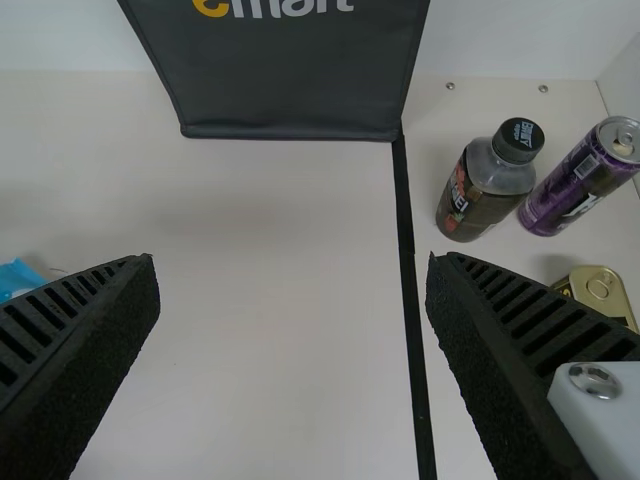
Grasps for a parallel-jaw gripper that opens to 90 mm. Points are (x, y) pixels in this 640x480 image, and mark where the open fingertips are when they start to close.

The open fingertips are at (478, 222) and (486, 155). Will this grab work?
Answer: No

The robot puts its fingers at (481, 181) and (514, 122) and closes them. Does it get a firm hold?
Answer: Yes

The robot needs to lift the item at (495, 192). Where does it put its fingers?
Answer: [[464, 140], [551, 172]]

